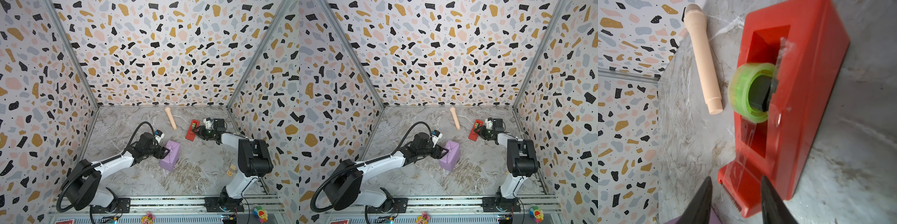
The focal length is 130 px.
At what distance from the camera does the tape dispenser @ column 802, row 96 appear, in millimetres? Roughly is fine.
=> 83 millimeters
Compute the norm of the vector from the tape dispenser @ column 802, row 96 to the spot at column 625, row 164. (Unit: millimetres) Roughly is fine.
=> 890 millimeters
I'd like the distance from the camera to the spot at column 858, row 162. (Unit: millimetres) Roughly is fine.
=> 106 millimeters
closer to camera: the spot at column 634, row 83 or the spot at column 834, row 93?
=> the spot at column 834, row 93
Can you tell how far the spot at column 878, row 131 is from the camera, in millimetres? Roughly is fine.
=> 99 millimeters
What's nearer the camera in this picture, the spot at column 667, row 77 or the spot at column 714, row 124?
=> the spot at column 714, row 124
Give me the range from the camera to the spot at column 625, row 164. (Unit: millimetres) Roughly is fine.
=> 600 millimeters
